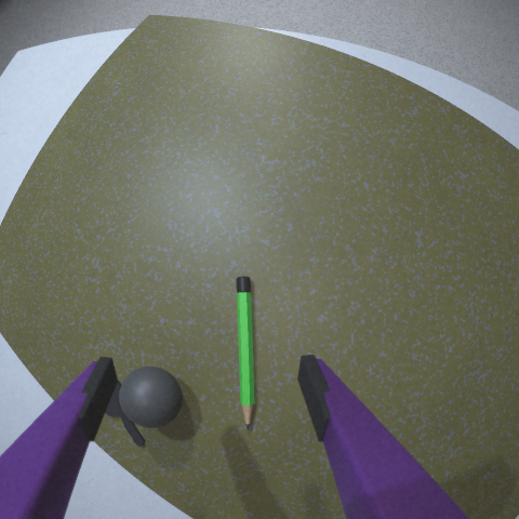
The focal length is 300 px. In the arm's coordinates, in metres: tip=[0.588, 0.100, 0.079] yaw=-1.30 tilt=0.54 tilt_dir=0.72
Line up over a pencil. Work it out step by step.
Pencil: at (245, 346)
Going straight down, the gripper lands at: (240, 348)
Offset right in the image: about 0.003 m
Offset up in the image: about 0.001 m
Image right, in the arm's axes = (cos(yaw), sin(yaw)) = (cos(-1.30), sin(-1.30)) = (0.267, -0.964)
Image up, in the arm's axes = (-sin(yaw), cos(yaw)) = (0.964, 0.267)
Move = offset right * image right + offset up * image up = 0.003 * (0.267, -0.964) + 0.001 * (0.964, 0.267) = (0.002, -0.003) m
New position = tip + move = (0.588, 0.100) + (0.002, -0.003) = (0.590, 0.097) m
Distance to move = sqrt(0.002^2 + (-0.003)^2) = 0.004 m
Lined up before the move (within 0.02 m)? 0.004 < 0.02, so yes
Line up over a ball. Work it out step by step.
Ball: at (150, 397)
Going straight down, the gripper lands at: (240, 348)
Offset right in the image: about -0.046 m
Offset up in the image: about -0.026 m
Image right, in the arm's axes = (cos(yaw), sin(yaw)) = (cos(-1.30), sin(-1.30)) = (0.267, -0.964)
Image up, in the arm's axes = (-sin(yaw), cos(yaw)) = (0.964, 0.267)
Move = offset right * image right + offset up * image up = -0.046 * (0.267, -0.964) + (-0.026) * (0.964, 0.267) = (-0.037, 0.037) m
New position = tip + move = (0.588, 0.100) + (-0.037, 0.037) = (0.551, 0.137) m
Distance to move = sqrt((-0.037)^2 + 0.037^2) = 0.052 m
Lined up before the move (within 0.02 m)? 0.052 >= 0.02, so no
